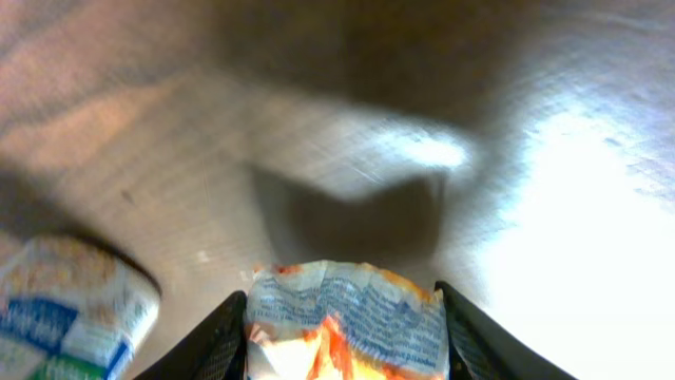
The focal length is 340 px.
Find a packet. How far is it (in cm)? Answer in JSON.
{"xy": [345, 322], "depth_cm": 7.6}
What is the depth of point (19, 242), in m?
0.171
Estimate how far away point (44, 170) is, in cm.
12.0
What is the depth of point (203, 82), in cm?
7.8
